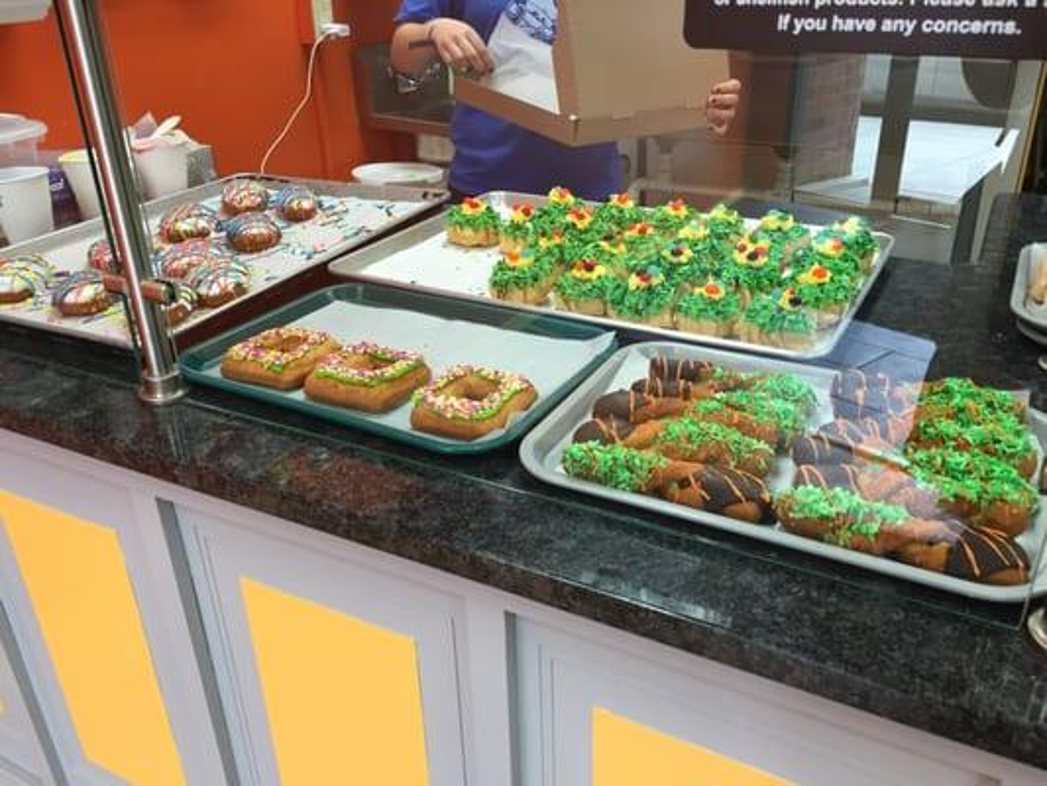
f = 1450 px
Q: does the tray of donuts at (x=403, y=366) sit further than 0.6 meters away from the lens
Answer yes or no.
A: yes
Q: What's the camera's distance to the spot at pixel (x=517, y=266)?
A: Looking through the camera, the spot at pixel (x=517, y=266) is about 1.70 meters away.
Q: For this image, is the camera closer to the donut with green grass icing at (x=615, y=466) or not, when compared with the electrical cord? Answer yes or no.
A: yes
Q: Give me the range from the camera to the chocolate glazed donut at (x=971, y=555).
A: From the viewpoint of this photo, the chocolate glazed donut at (x=971, y=555) is 1.20 meters away.
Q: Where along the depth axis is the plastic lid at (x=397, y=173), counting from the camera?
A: The plastic lid at (x=397, y=173) sits 2.41 meters from the camera.
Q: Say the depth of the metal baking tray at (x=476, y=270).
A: The metal baking tray at (x=476, y=270) has a depth from the camera of 1.78 meters.
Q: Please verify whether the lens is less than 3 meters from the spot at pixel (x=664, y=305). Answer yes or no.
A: yes
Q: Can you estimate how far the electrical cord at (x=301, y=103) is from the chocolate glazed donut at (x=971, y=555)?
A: The real-world distance between the chocolate glazed donut at (x=971, y=555) and the electrical cord at (x=301, y=103) is approximately 2.20 meters.
